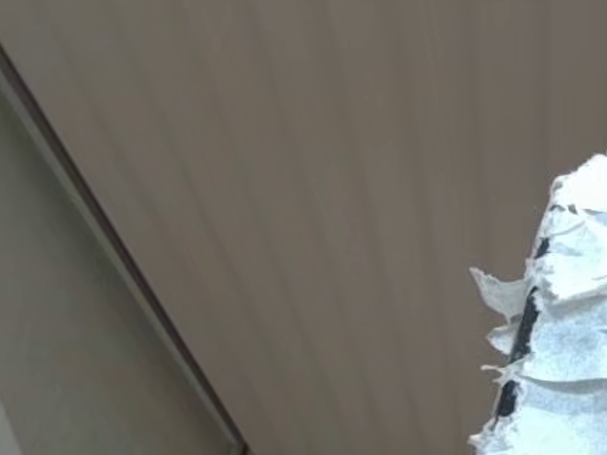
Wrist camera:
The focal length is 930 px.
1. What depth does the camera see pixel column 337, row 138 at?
It's about 66.8 centimetres away.
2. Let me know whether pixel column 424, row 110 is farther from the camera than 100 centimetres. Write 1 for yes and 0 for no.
0
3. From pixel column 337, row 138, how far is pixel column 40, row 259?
It's about 29.8 centimetres.
